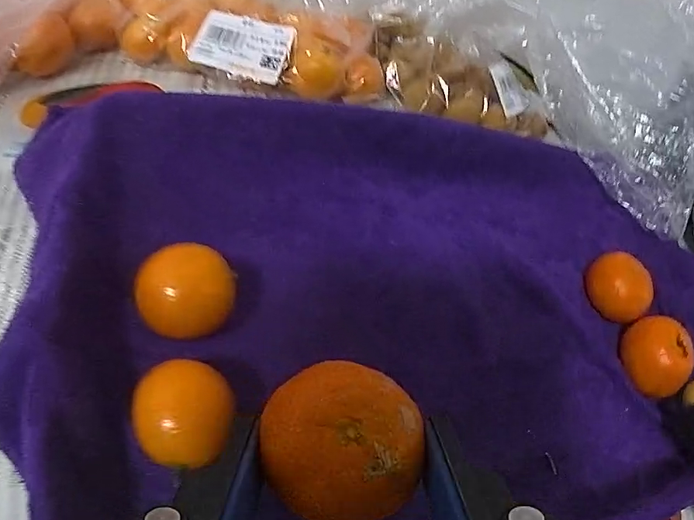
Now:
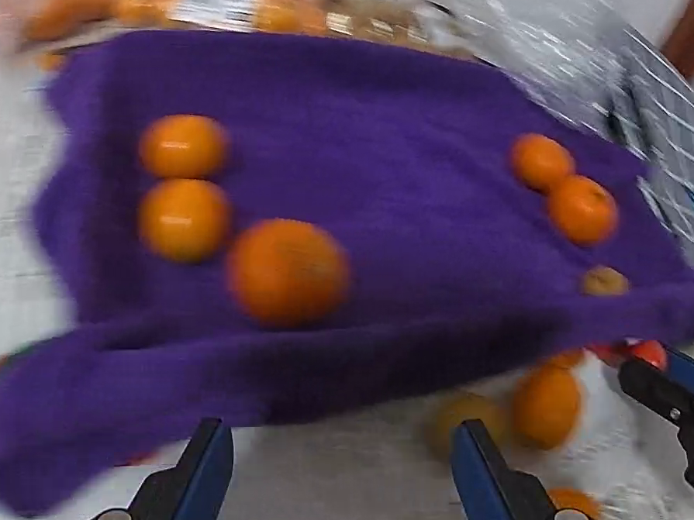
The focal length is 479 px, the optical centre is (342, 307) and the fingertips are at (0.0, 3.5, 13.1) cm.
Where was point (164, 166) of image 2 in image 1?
[155, 317]
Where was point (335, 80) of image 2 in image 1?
[380, 161]
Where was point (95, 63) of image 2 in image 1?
[76, 140]
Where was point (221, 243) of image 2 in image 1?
[223, 438]
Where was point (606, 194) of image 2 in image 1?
[688, 341]
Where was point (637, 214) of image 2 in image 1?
out of view
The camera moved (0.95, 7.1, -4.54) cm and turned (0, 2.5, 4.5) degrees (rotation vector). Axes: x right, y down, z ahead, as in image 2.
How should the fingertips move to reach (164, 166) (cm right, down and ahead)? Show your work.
In image 1: (155, 317)
Lens distortion: too large to triangulate
Depth ≈ 19.2 cm
Right of the camera ≈ -7.8 cm
Down from the camera ≈ -6.2 cm
Offset = (right, down, depth) − fingertips = (-7.8, -6.2, 19.2) − (0.0, 3.5, 13.1) = (-7.8, -9.7, 6.1) cm
Between the fingers? no
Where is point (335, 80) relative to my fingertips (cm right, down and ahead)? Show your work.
In image 1: (380, 161)
Lens distortion: too large to triangulate
Depth ≈ 27.8 cm
Right of the camera ≈ -0.5 cm
Down from the camera ≈ -14.4 cm
Offset = (right, down, depth) − fingertips = (-0.5, -14.4, 27.8) − (0.0, 3.5, 13.1) = (-0.5, -17.9, 14.7) cm
Between the fingers? no
